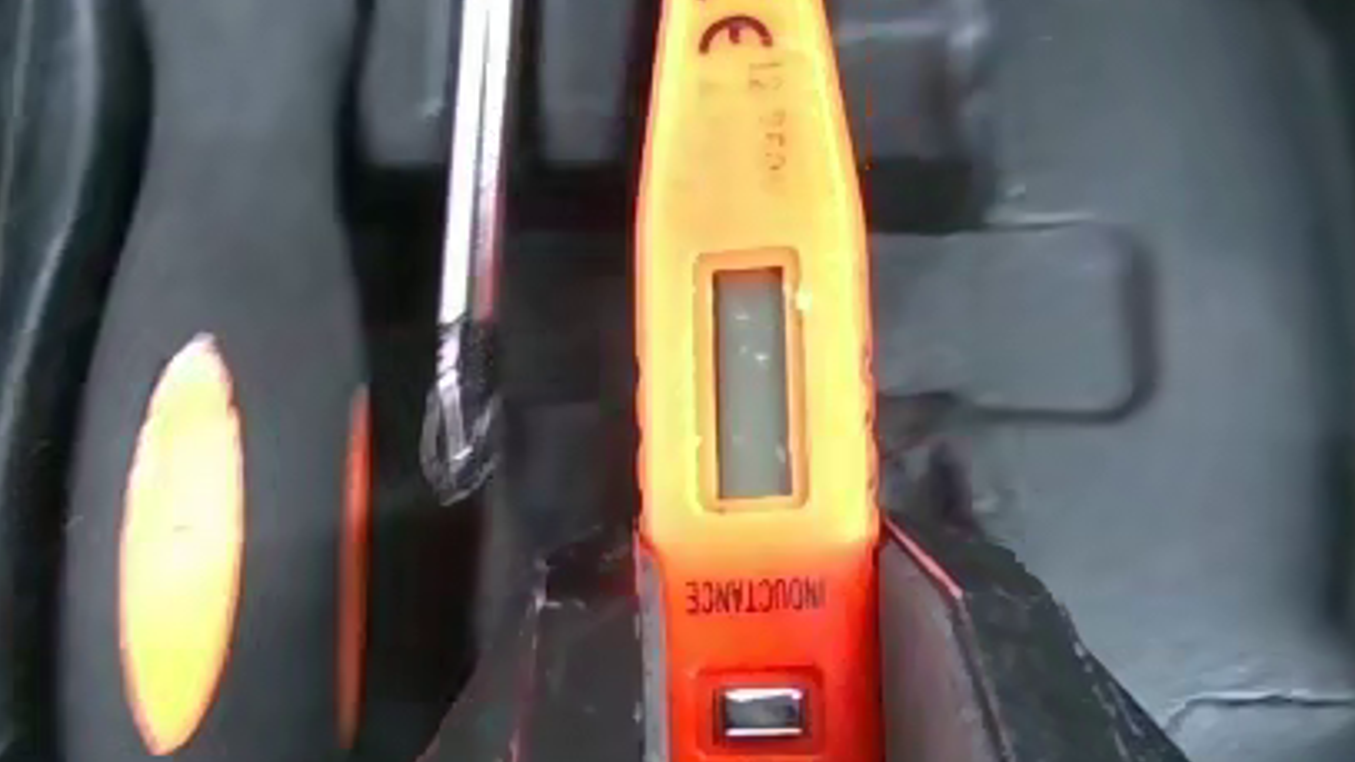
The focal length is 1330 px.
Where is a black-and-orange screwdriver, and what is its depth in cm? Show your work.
Position in the image: (211, 657)
Edge pixels: (112, 305), (358, 314)
Size in pixels = sqrt((358 - 112)^2 + (314 - 305)^2) = 246 px
Physical size: about 1.9 cm
Depth = focal length * physical size / size in pixels = 1330 * 1.9 / 246 = 10.3 cm
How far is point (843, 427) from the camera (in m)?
0.090
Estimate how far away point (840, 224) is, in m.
0.093
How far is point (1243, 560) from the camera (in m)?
0.116
